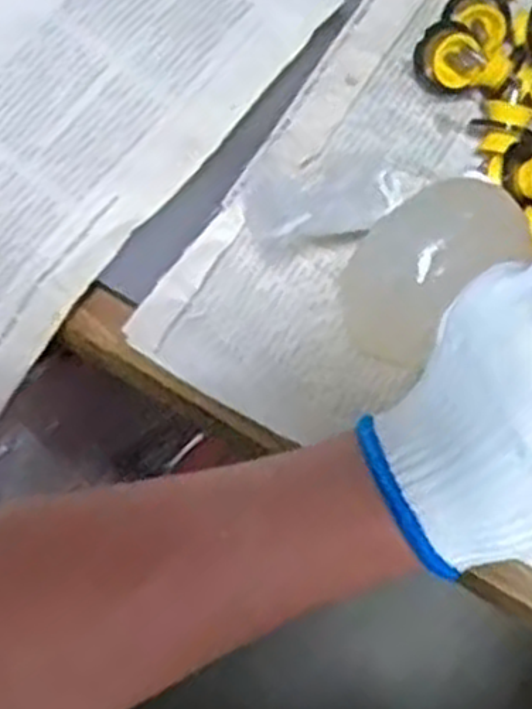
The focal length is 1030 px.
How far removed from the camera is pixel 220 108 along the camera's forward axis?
1.560 ft

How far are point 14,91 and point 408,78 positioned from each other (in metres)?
0.188

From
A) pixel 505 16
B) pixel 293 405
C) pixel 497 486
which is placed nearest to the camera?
pixel 497 486

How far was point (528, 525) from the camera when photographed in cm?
34.8

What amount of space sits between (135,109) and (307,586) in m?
0.240

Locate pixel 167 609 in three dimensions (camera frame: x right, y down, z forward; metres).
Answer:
(-0.030, 0.081, 0.348)

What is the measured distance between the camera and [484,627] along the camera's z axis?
94.5 cm

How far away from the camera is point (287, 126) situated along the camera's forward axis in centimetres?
47.7

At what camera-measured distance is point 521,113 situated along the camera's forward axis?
0.450m

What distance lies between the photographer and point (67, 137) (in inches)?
19.04

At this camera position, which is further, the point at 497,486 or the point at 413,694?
the point at 413,694

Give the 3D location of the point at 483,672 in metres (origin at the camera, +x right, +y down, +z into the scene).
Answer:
(0.194, 0.280, 0.933)

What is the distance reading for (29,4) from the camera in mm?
498

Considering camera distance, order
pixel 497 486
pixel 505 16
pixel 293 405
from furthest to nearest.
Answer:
pixel 505 16 > pixel 293 405 > pixel 497 486

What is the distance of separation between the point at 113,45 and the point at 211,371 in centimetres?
17.2

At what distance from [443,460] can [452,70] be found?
0.669 feet

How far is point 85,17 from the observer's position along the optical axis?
0.498 meters

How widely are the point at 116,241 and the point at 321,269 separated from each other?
0.093 m

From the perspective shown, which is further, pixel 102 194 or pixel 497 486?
pixel 102 194

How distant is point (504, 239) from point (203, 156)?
151mm

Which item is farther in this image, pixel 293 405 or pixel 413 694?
pixel 413 694

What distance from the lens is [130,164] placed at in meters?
0.476

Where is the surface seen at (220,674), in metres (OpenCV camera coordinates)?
(-0.038, 0.286, 0.981)
